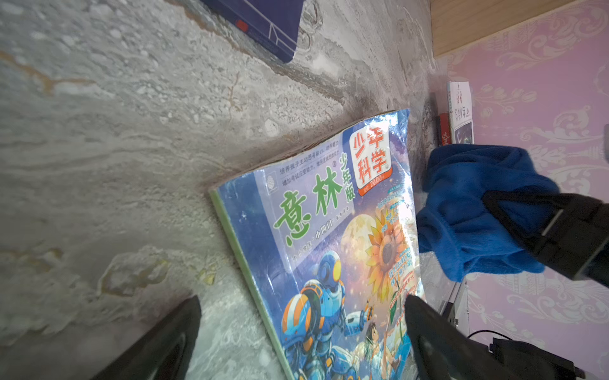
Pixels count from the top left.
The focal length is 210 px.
range to the book @ [316, 214]:
5.8 inches
the book @ [316, 214] side-to-side offset:
0.4 inches right
lateral correction for the cloth @ [472, 244]:
7.9 inches right
distance camera to the cloth @ [472, 244]:
9.9 inches
